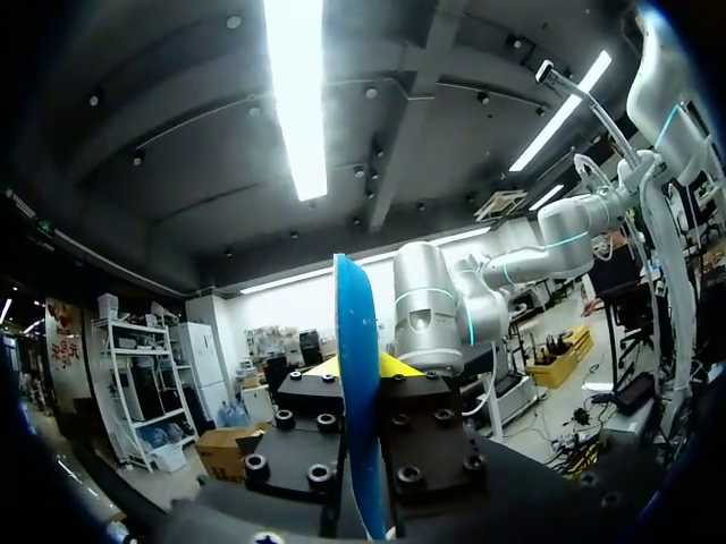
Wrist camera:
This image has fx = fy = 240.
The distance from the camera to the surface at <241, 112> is 183 cm.
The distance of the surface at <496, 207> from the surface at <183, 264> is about 651 cm.
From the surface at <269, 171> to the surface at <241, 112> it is 101 cm.
